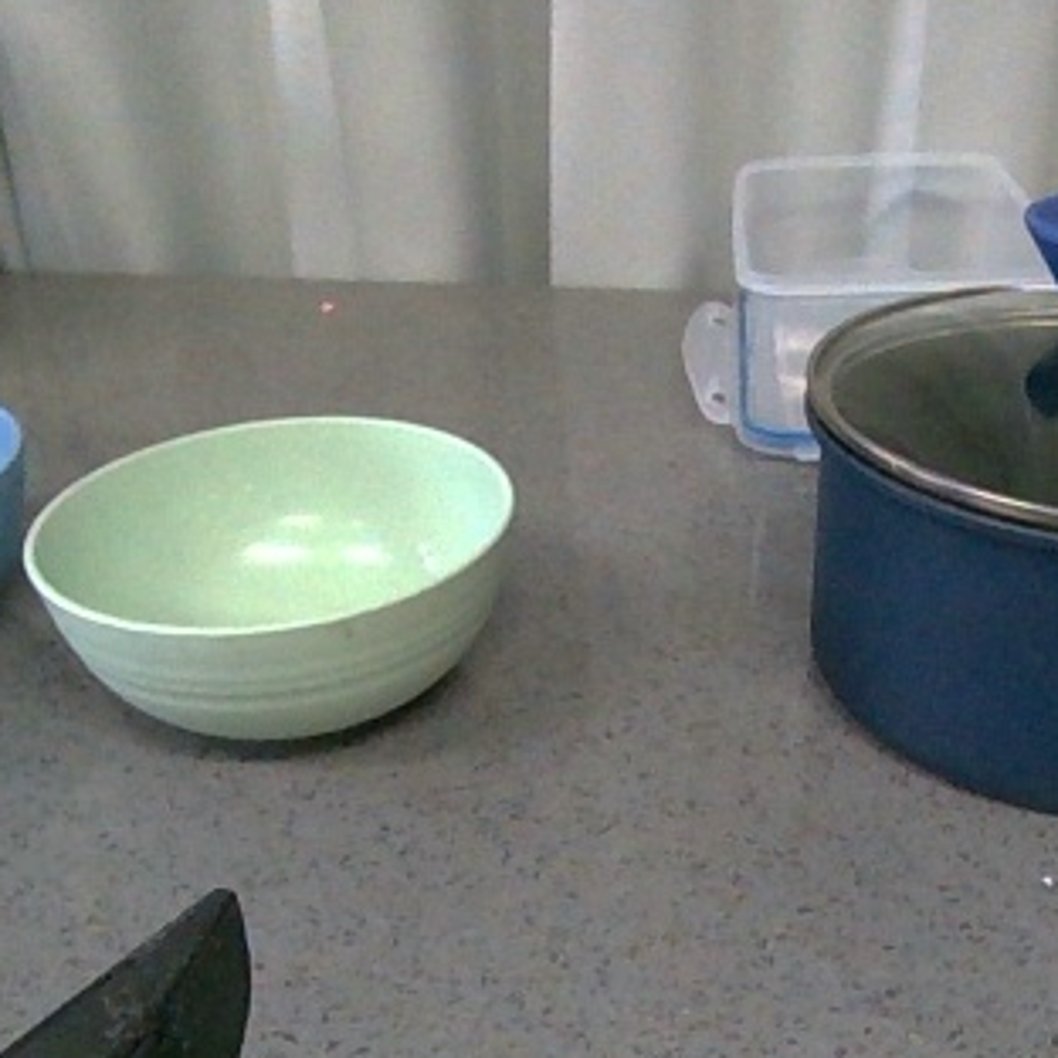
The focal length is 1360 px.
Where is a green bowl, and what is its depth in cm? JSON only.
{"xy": [276, 578], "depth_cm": 42.9}
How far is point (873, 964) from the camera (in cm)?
30.2
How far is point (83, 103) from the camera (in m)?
0.711
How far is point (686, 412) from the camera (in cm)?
58.7
